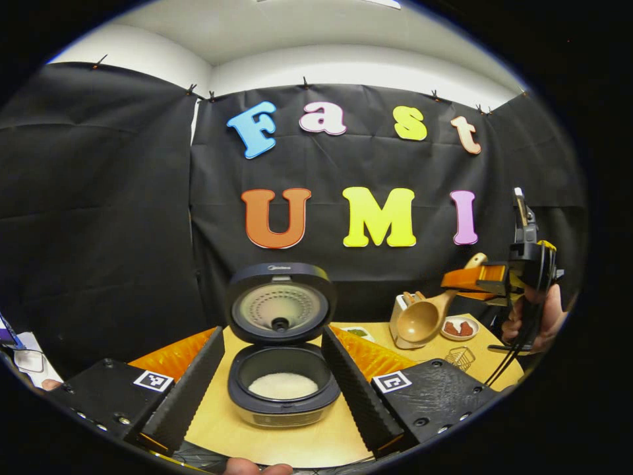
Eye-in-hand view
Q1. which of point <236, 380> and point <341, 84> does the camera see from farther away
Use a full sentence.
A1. Of the pair point <236, 380> and point <341, 84>, the one farther out is point <341, 84>.

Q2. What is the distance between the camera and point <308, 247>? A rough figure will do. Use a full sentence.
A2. Relative to the camera, point <308, 247> sits at a depth of 90 centimeters.

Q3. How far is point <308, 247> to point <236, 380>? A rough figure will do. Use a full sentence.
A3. Measured point to point, point <308, 247> and point <236, 380> are 67 centimeters apart.

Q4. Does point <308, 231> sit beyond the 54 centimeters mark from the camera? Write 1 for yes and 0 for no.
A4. 1

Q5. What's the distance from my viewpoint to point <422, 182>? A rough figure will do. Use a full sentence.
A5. From the lens, point <422, 182> is about 85 centimeters away.

